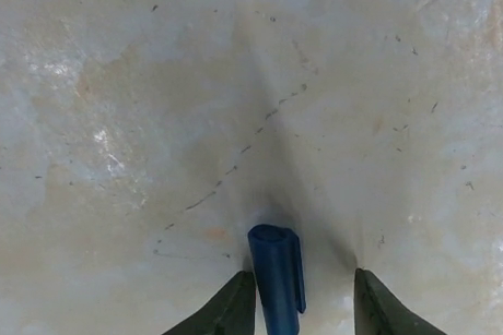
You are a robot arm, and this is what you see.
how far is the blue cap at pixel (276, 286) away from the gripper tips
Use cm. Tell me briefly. The distance separating the blue cap at pixel (276, 286) from the fingertips is 1.0 cm.
